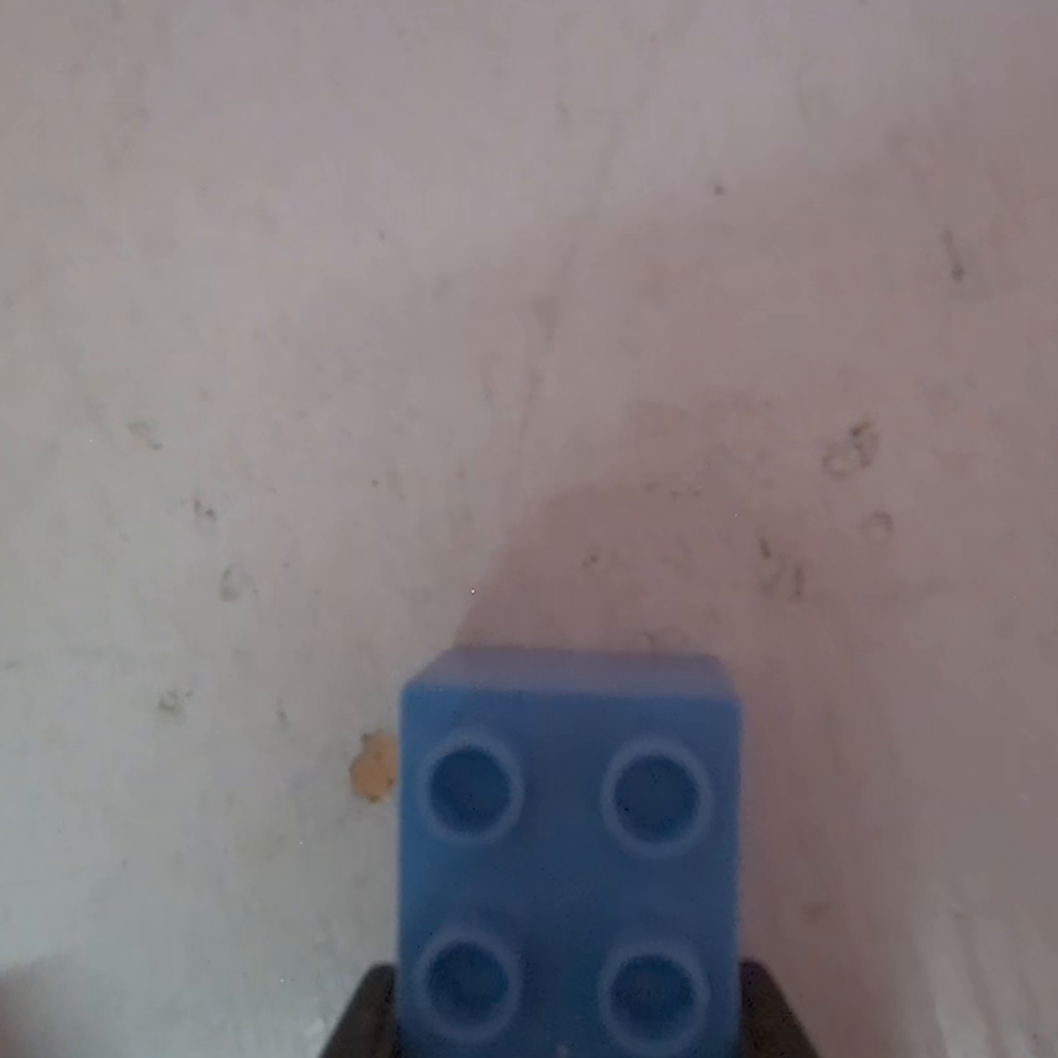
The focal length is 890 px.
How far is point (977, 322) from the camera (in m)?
0.09
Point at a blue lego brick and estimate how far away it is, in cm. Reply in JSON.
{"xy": [565, 993], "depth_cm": 7.8}
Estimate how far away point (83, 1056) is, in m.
0.11
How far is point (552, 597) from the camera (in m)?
0.10
